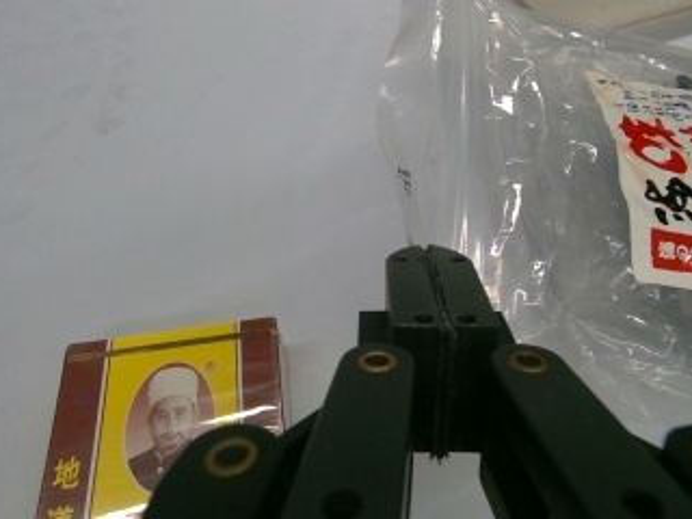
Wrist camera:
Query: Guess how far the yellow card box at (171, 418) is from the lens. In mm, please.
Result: 124 mm
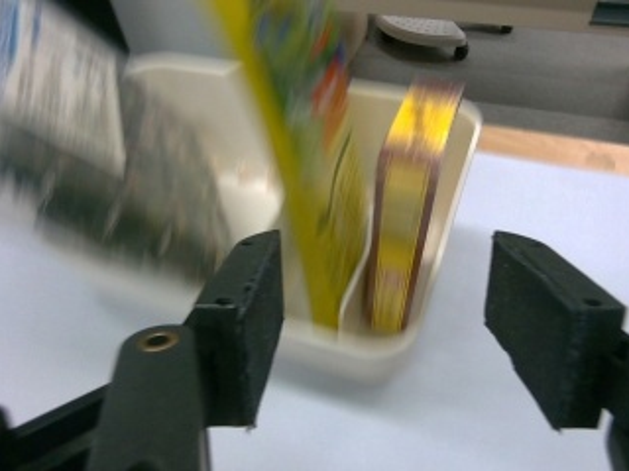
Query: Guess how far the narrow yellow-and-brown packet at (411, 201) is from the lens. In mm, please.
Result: 163 mm
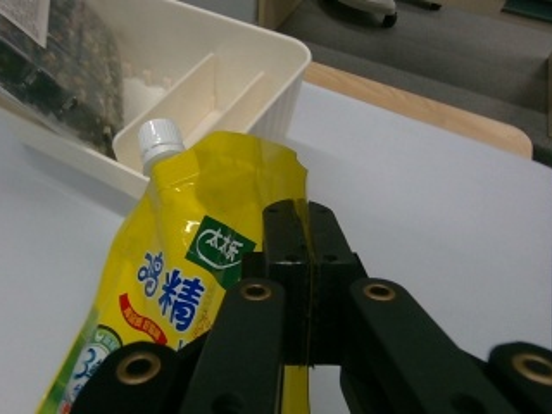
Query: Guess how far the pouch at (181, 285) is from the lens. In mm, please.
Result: 129 mm
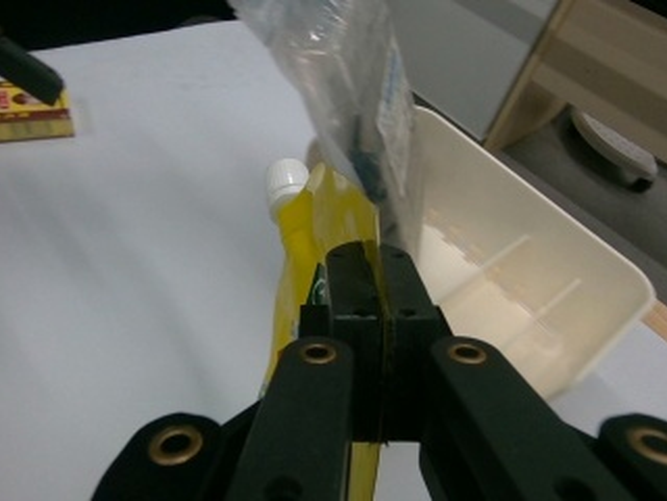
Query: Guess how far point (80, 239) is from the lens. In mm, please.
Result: 340 mm
